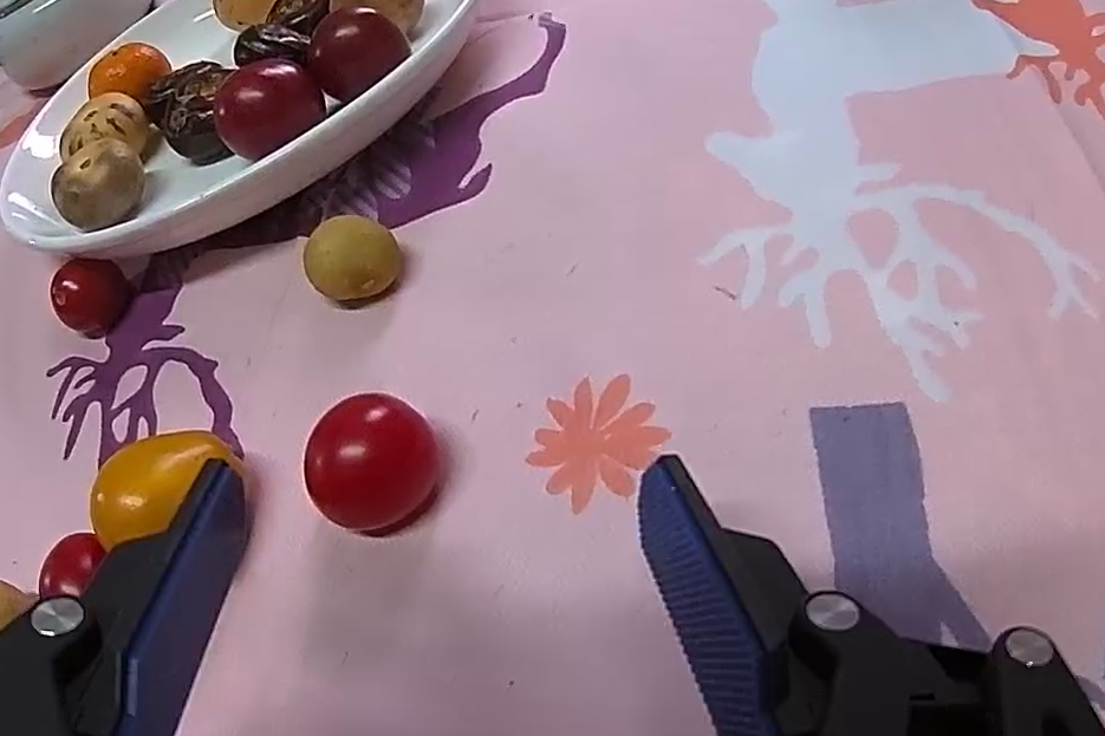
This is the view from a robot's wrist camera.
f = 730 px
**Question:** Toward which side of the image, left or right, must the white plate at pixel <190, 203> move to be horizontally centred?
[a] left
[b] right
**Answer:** [b]

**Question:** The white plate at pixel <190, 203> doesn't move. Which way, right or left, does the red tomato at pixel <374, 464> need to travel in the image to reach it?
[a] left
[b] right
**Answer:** [a]

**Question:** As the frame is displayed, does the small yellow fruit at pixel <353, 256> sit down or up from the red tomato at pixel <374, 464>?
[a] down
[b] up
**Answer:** [b]

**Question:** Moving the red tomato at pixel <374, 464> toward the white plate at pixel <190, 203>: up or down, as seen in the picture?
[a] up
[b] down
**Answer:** [a]

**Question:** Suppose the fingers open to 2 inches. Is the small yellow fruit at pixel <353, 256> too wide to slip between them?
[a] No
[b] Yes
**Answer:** [a]

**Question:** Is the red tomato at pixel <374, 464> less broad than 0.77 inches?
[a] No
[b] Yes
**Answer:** [a]

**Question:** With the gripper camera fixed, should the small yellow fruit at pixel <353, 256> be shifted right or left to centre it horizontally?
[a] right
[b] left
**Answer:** [a]

